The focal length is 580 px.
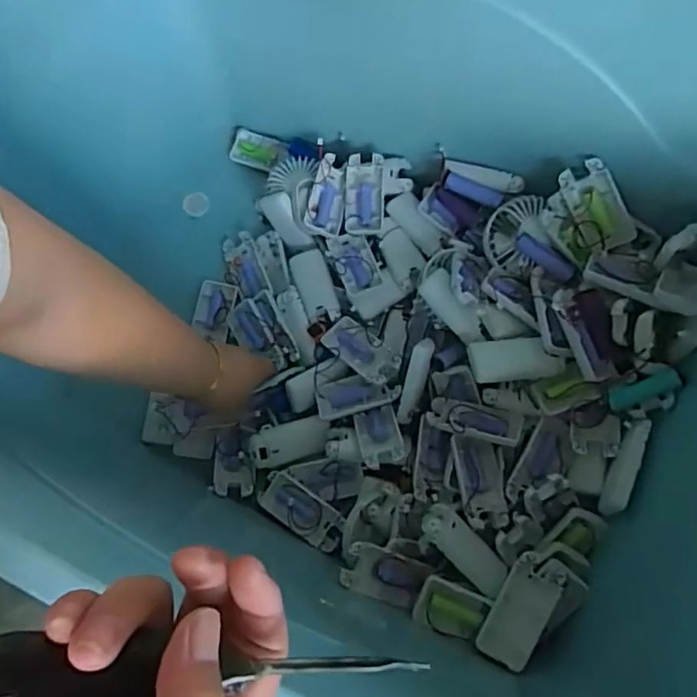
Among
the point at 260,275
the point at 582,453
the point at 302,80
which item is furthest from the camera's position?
the point at 260,275

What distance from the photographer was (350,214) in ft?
2.216

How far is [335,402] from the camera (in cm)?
65.1

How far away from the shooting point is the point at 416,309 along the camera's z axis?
668mm

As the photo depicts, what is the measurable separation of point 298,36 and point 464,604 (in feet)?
1.881

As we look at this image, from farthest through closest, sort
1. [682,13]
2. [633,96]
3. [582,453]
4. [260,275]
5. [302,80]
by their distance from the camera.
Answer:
1. [260,275]
2. [302,80]
3. [582,453]
4. [633,96]
5. [682,13]

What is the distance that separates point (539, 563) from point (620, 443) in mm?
132

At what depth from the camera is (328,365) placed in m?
0.658

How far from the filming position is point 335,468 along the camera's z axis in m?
0.634

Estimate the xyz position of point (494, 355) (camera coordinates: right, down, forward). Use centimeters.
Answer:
(14.4, 0.7, 57.5)

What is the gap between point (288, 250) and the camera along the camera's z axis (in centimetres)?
72.4

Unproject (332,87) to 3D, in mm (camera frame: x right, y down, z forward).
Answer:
(-18, -288, 646)

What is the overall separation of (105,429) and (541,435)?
1.600 feet

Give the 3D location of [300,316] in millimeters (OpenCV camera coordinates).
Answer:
(-56, -37, 687)

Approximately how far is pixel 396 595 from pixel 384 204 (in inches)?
16.54

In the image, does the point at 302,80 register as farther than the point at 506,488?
Yes

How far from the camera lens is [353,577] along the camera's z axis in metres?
0.537

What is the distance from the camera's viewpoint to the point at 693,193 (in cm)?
51.0

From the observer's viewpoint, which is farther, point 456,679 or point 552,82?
point 552,82

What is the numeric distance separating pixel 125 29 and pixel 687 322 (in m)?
0.623

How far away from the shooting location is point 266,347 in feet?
2.245

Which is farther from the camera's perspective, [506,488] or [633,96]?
[506,488]

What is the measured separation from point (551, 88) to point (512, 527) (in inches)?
15.54
